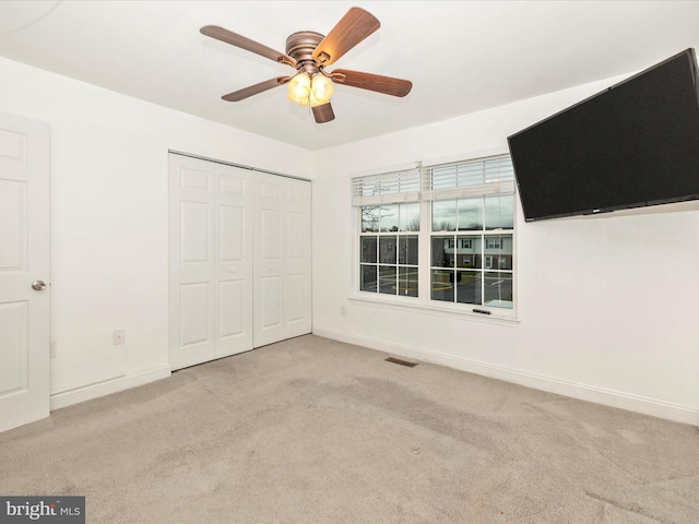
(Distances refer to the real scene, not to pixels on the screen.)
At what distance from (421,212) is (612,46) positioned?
6.62 ft

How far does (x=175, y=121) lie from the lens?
3303mm

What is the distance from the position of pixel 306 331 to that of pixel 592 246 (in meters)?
3.41

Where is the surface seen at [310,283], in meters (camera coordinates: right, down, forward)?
(-0.54, 0.30, 4.80)

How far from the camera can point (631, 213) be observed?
7.97ft

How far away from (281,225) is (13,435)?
2.98m

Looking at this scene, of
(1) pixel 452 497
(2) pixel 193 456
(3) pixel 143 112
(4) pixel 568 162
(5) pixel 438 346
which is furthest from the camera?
(5) pixel 438 346

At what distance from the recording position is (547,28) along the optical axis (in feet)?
6.76

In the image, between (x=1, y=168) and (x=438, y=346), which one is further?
(x=438, y=346)

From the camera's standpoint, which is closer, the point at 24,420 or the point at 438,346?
the point at 24,420

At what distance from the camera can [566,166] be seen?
7.84 ft

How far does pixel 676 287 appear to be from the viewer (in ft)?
8.02

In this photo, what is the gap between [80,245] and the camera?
2734mm

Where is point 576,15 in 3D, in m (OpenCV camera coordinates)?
(1.29, -1.40, 1.94)

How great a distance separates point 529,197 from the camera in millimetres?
2809

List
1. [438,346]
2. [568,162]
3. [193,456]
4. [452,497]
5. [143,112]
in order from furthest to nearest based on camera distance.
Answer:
[438,346]
[143,112]
[568,162]
[193,456]
[452,497]

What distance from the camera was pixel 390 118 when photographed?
11.4ft

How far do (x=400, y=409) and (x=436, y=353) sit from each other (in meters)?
1.18

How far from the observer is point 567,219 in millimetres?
2854

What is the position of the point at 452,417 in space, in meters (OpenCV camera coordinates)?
(0.75, 1.13, 2.48)

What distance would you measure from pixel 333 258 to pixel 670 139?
3416 millimetres

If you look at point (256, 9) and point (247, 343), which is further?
point (247, 343)

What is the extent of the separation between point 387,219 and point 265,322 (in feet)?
6.42
